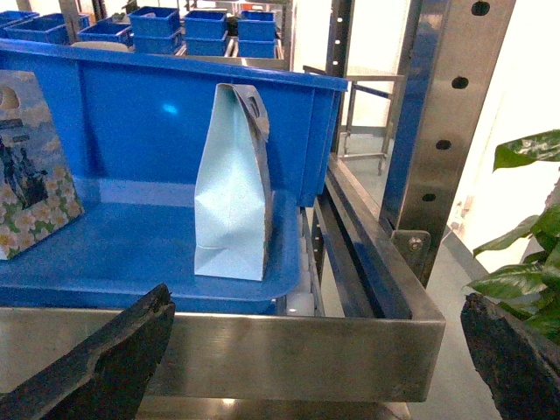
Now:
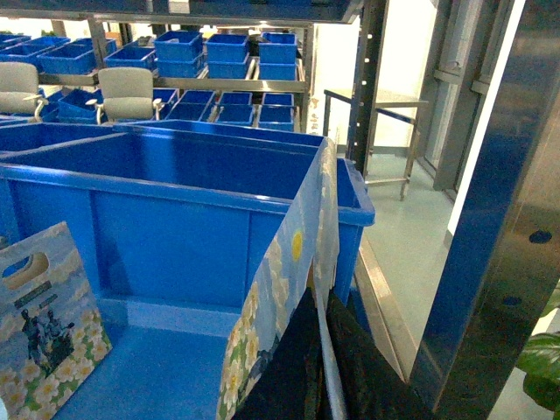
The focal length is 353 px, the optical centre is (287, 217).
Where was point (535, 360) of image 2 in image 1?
[499, 285]
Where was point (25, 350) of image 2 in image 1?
[2, 173]
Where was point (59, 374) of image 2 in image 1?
[36, 213]
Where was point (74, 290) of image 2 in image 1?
[46, 141]
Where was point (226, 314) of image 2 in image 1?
hidden
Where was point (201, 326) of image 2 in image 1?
[174, 199]
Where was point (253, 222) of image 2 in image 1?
hidden
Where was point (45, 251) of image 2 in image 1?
[15, 89]
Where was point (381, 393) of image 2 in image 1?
on the gripper
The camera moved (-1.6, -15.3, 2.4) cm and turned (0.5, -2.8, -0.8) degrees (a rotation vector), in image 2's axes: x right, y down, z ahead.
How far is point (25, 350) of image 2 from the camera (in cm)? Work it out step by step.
In image 1: (2, 173)
Lens distortion: small
With the camera's turn undone = (2, 173) rotated by (-0.5, 2.8, 0.8) degrees = (30, 174)
Disparity in y = 174 - 350 = -176 px
Pixels from centre = 174 - 217 = -43 px
Depth = (focal length * move down - pixels from centre * move ahead) / disparity = (353 * (-15.3) - (-43) * 2.4) / (-176) = (-5400.9 - (-103.2)) / (-176) = -5297.7 / (-176) = 30.1 cm
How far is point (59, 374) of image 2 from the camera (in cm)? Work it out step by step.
In image 1: (36, 213)
Lens distortion: small
With the camera's turn undone = (36, 213) rotated by (-0.5, 2.8, 0.8) degrees = (61, 213)
Disparity in y = 213 - 374 = -161 px
Pixels from centre = 213 - 217 = -4 px
Depth = (focal length * move down - pixels from centre * move ahead) / disparity = (353 * (-15.3) - (-4) * 2.4) / (-161) = (-5400.9 - (-9.6)) / (-161) = -5391.3 / (-161) = 33.5 cm
